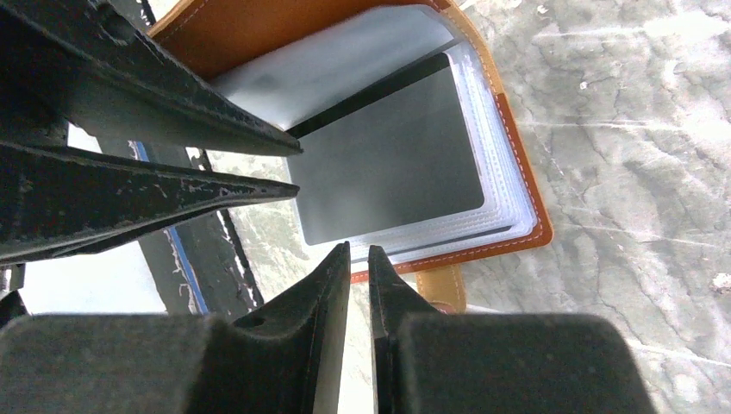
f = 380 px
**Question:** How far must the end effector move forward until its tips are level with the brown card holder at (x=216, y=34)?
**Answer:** Roughly 2.8cm.

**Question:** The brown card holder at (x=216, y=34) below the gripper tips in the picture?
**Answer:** No.

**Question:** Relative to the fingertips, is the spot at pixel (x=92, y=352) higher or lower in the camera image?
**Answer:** Lower.

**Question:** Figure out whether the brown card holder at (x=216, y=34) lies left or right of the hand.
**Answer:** Left.

